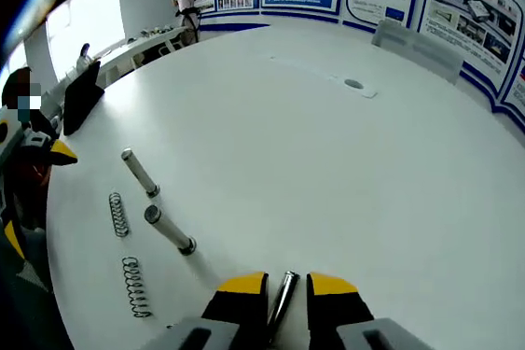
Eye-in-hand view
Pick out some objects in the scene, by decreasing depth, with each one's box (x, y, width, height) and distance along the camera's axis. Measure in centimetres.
1. grey chair: [159, 36, 25, 20]; 148.0 cm
2. grey chair: [372, 21, 91, 63]; 62.1 cm
3. metal cylinder rod: [121, 148, 38, 50]; 16.5 cm
4. metal cylinder rod: [268, 271, 31, 77]; 11.8 cm
5. metal cylinder rod: [145, 205, 52, 51]; 9.6 cm

